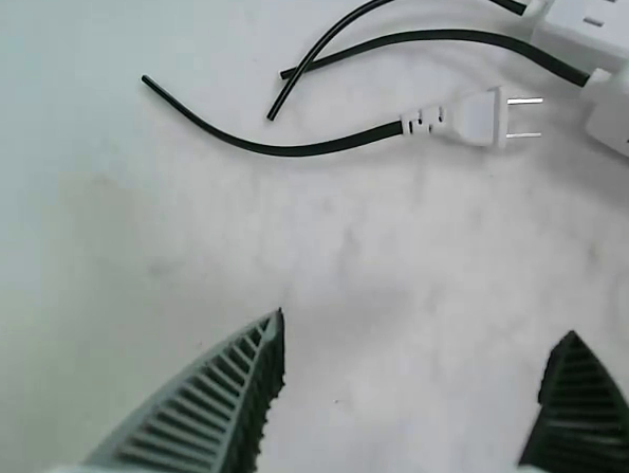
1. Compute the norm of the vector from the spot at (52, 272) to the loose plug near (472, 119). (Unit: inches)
Somewhere around 7 inches.
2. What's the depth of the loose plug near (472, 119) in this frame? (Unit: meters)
0.17 meters from the camera.
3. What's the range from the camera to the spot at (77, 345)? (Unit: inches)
Depth: 7 inches.
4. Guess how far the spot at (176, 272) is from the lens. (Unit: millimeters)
It's 180 millimeters away.
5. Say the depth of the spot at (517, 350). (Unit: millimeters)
The camera is 161 millimeters from the spot at (517, 350).
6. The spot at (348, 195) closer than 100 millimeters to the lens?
no
